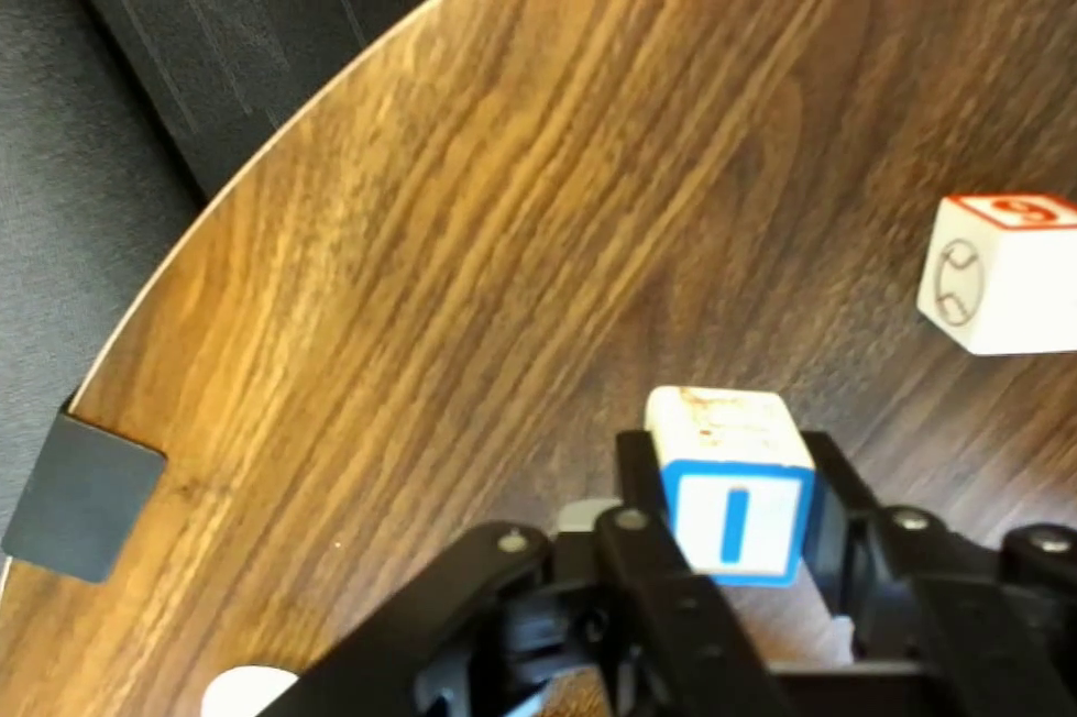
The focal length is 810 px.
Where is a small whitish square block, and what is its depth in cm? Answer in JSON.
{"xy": [1024, 251], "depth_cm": 18.2}
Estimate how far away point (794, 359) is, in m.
0.223
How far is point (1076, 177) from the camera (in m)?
0.207
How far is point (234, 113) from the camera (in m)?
1.127
